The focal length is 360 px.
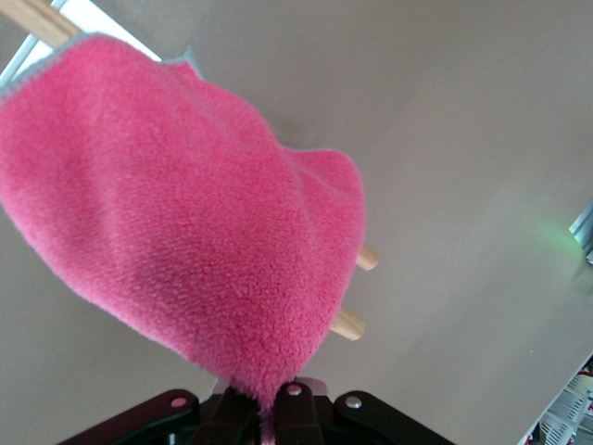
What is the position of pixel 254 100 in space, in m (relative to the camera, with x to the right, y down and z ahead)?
(-0.035, -0.097, 0.277)

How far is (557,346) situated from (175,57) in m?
0.65

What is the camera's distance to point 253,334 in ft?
0.41

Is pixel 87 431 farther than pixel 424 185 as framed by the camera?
No

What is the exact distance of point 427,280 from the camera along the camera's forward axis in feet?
1.33

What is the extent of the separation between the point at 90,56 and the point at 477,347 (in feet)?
1.71

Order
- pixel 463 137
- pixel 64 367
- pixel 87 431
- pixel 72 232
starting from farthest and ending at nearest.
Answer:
pixel 463 137 > pixel 64 367 > pixel 72 232 > pixel 87 431

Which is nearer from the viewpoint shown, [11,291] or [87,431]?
[87,431]

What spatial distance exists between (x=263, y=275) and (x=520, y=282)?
1.488ft

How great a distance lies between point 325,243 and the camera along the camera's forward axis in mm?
159

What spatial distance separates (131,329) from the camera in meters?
0.30

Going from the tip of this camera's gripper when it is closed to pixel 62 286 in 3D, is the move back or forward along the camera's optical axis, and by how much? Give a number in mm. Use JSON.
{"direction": "forward", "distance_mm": 104}

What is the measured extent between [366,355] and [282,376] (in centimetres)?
31.4

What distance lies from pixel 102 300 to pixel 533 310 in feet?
1.81

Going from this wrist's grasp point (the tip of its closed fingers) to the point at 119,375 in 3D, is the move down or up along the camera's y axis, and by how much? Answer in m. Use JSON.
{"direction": "down", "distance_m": 0.066}

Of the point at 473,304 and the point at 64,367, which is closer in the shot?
the point at 64,367

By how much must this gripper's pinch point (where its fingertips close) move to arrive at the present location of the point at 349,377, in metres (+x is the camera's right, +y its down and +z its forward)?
(0.068, 0.110, 0.244)

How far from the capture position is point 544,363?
55.5cm

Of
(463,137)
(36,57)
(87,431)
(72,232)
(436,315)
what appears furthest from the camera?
(436,315)

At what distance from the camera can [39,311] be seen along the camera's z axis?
26.8 centimetres

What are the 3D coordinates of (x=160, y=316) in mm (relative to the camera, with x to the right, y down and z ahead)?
(-48, 31, 124)

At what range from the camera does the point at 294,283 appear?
0.457 ft

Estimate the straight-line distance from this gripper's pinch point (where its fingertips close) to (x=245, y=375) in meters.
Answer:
0.05

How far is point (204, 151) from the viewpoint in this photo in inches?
6.18

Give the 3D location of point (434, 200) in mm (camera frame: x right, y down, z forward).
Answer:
(140, -27, 372)

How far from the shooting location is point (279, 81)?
279mm

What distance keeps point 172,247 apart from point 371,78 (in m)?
0.24
